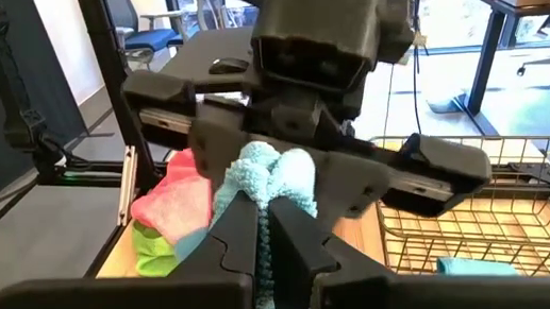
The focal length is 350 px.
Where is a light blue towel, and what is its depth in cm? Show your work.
Location: (463, 264)
Endpoints: (437, 266), (513, 268)
Span in the image = √((513 - 437)² + (268 - 266)²) = 76 px
Physical span ≈ 8.8 cm
Distance from the camera = focal length × physical span / span in the image = 350 × 8.8 / 76 = 40.5 cm
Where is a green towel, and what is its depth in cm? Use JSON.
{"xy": [155, 263], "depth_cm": 53.8}
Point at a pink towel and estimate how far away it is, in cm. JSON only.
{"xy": [172, 210], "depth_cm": 55.4}
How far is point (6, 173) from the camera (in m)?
2.256
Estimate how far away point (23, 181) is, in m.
2.370
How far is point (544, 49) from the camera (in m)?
2.848
